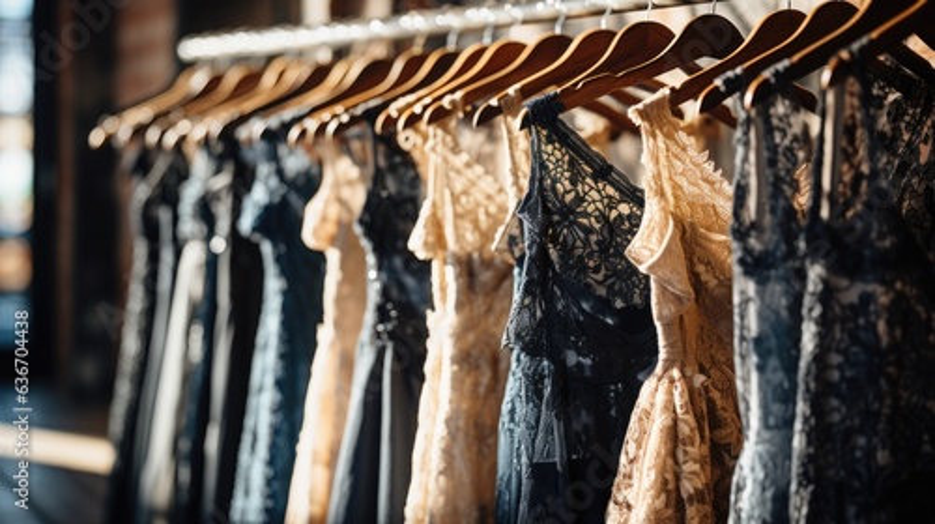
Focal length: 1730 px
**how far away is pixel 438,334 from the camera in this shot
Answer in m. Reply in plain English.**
About 2.31 m from the camera.

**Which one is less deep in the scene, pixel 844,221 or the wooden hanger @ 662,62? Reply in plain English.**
Pixel 844,221 is in front.

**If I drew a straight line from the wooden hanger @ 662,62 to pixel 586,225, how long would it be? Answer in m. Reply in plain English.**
It comes to 0.22 m.

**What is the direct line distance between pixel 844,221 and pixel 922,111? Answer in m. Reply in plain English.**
approx 0.27 m

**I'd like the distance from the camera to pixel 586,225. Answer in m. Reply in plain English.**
Somewhere near 2.11 m.

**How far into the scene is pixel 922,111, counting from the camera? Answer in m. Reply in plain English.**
Depth: 2.01 m.

